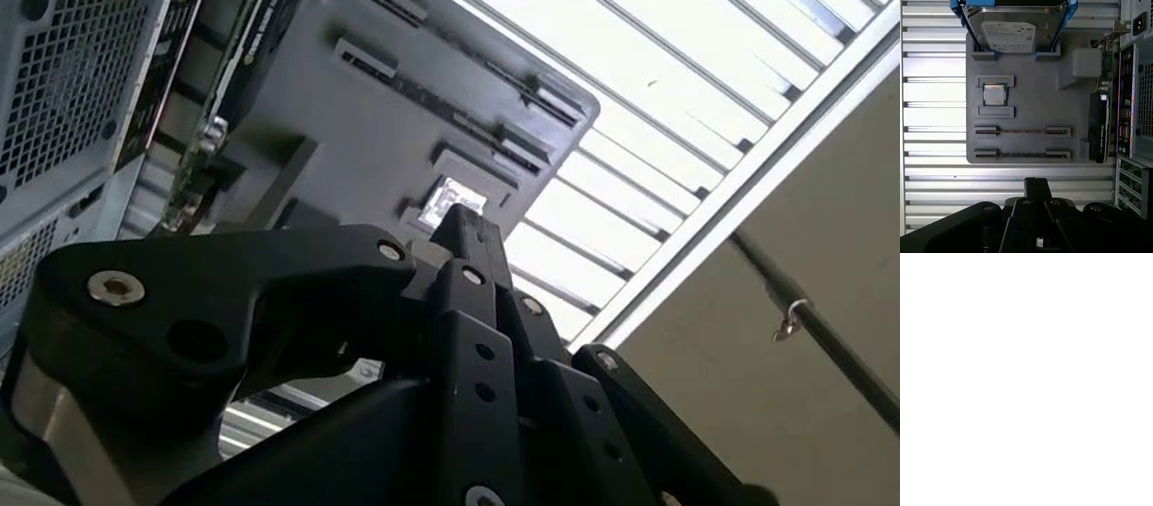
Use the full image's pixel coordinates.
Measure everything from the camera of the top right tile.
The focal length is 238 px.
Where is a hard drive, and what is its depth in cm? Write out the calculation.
Location: (1010, 30)
Endpoints: (959, 17), (1066, 21)
Size in pixels = √((1066 - 959)² + (21 - 17)²) = 107 px
Actual size ≈ 10.9 cm
Depth = focal length × actual size / size in pixels = 238 × 10.9 / 107 = 24.2 cm
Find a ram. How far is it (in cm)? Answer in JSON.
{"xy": [1022, 131], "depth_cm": 36.9}
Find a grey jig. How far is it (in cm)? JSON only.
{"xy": [1036, 103], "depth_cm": 36.8}
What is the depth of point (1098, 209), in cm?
10.9
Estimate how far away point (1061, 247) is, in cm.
8.5
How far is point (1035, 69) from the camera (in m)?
0.366
